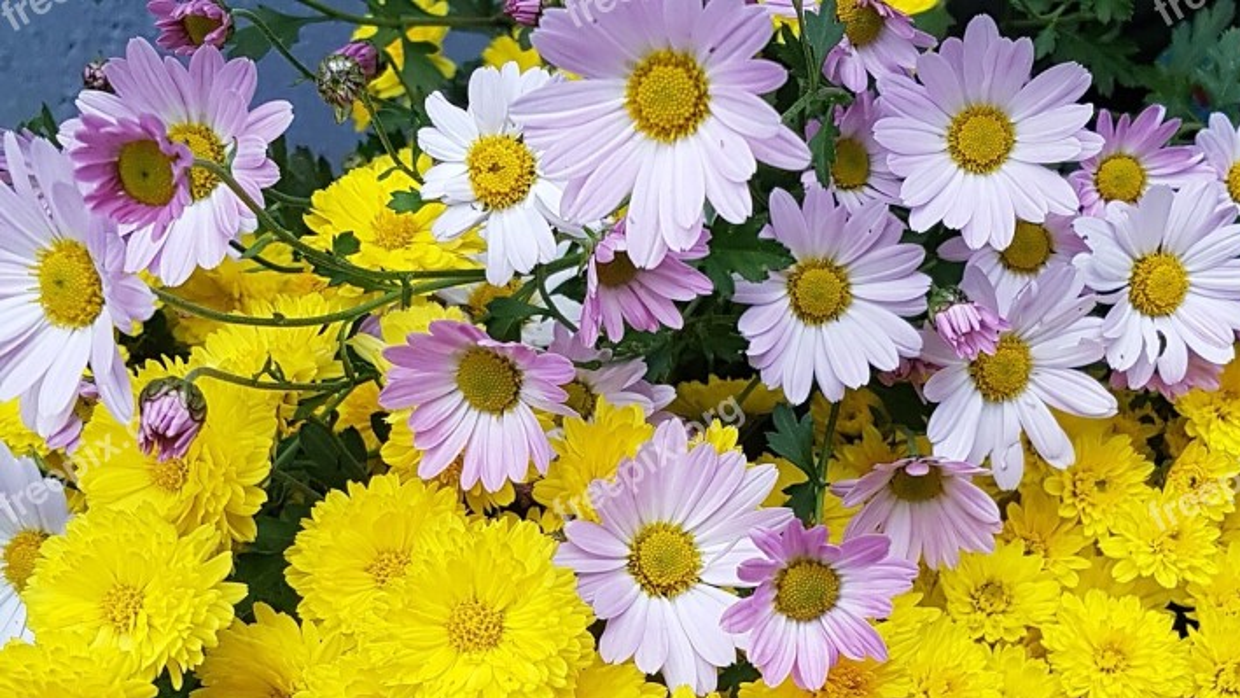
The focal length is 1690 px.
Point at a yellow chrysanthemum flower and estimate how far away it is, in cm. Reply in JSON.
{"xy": [485, 628], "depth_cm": 33.4}
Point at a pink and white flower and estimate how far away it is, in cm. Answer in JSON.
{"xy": [815, 602], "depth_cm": 33.5}
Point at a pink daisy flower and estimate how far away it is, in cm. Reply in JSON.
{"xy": [670, 553], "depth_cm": 35.0}
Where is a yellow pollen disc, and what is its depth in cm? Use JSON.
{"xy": [668, 97], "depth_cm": 33.0}
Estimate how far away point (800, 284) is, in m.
0.368
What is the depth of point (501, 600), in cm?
33.7
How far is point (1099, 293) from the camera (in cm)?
39.5
